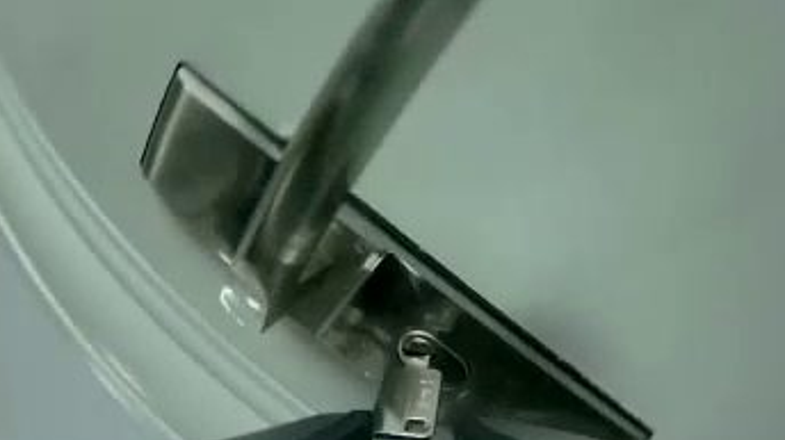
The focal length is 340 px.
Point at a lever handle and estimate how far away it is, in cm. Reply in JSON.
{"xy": [350, 103], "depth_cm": 7.5}
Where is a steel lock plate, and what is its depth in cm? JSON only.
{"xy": [494, 336], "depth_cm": 14.8}
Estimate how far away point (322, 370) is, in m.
0.19
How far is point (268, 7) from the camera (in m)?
0.14
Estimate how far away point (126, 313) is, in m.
0.20
